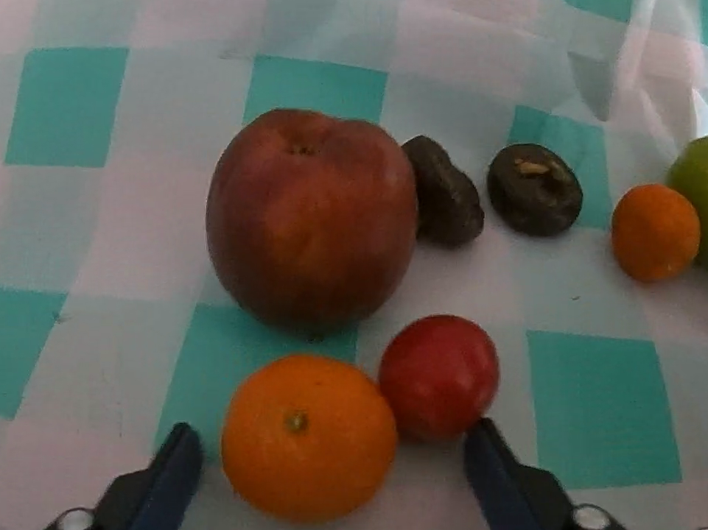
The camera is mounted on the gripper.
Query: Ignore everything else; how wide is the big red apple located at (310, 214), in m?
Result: 0.058 m
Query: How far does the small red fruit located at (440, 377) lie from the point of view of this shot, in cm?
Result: 10.2 cm
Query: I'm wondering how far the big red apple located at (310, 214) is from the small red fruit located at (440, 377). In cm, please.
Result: 5.0 cm
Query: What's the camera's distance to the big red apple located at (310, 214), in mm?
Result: 109 mm
